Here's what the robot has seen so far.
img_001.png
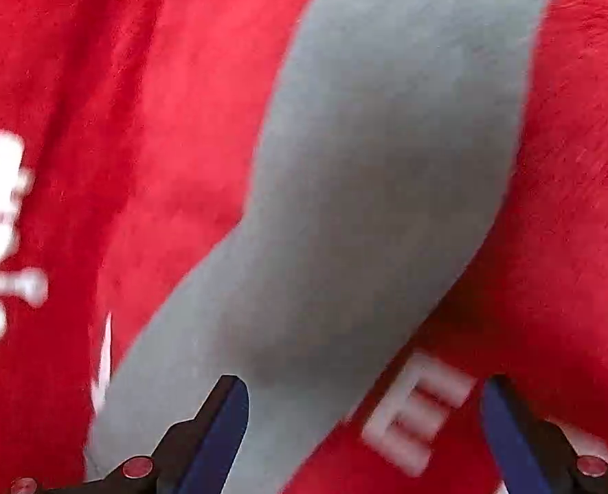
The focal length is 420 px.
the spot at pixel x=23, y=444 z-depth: 34.5 centimeters.
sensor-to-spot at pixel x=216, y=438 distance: 9.3 centimeters.
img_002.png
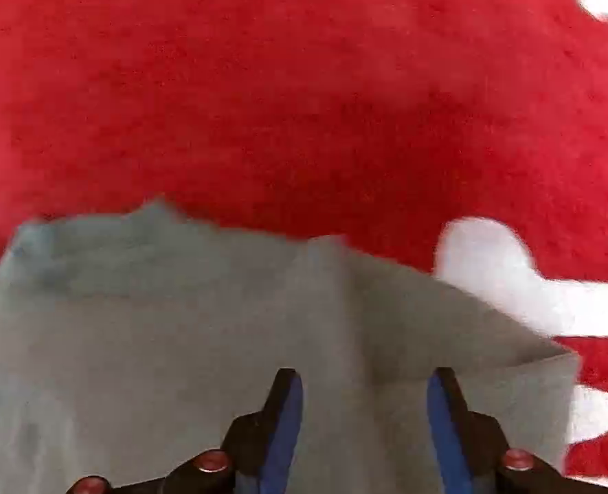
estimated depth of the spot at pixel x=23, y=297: 25.0 centimeters.
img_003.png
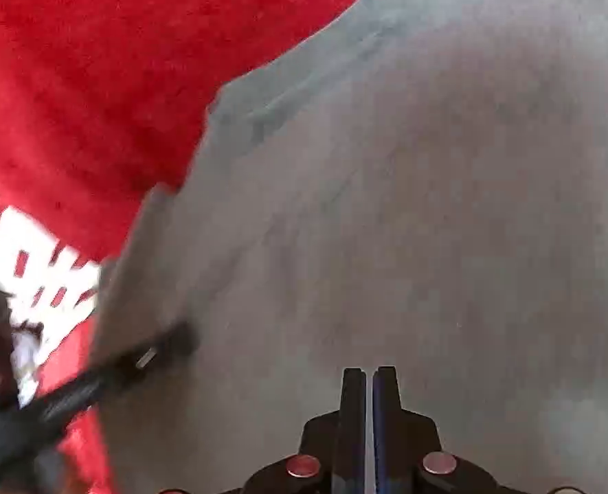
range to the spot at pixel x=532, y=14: 15.7 centimeters.
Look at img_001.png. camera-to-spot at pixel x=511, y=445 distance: 8.3 centimeters.
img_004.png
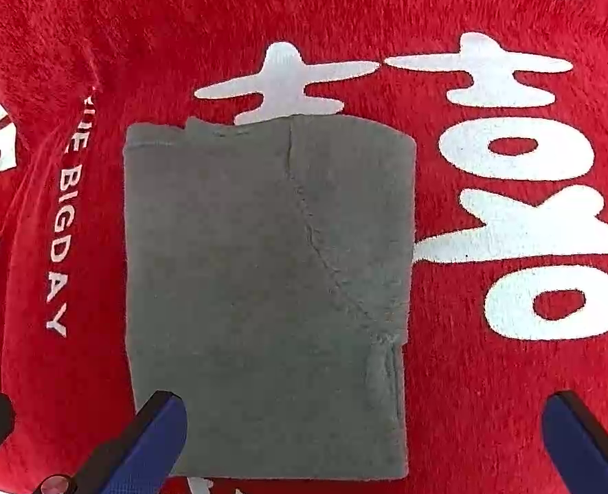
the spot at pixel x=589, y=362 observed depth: 25.6 centimeters.
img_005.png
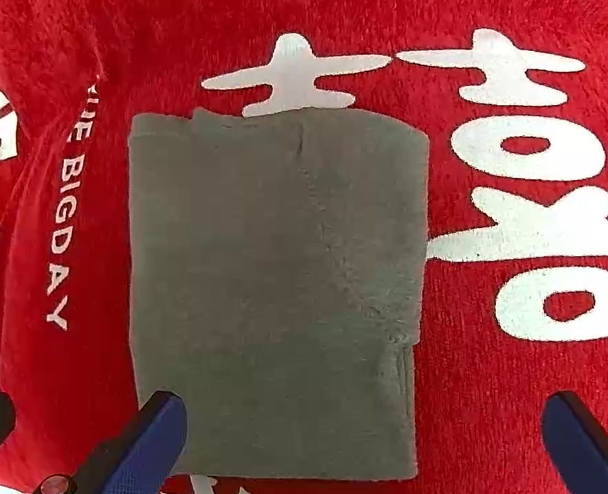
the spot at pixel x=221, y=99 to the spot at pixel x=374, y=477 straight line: 33.8 centimeters.
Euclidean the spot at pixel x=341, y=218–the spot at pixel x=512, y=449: 20.8 centimeters.
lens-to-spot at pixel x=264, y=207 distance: 28.5 centimeters.
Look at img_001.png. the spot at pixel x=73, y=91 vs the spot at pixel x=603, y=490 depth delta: 25.7 centimeters.
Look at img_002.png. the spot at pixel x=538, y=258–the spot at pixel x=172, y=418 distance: 17.8 centimeters.
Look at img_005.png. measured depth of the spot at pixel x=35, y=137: 47.8 centimeters.
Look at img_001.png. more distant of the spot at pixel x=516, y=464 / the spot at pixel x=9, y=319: The spot at pixel x=9, y=319.
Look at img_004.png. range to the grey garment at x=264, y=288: 27.6 centimeters.
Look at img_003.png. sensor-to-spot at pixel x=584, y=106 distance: 13.9 centimeters.
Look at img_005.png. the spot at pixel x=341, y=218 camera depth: 27.4 centimeters.
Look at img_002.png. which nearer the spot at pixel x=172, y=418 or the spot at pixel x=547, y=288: The spot at pixel x=547, y=288.
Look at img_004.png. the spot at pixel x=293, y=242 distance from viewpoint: 28.0 centimeters.
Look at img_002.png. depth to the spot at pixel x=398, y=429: 14.9 centimeters.
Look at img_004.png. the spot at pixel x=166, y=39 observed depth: 37.4 centimeters.
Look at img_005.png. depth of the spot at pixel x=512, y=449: 25.7 centimeters.
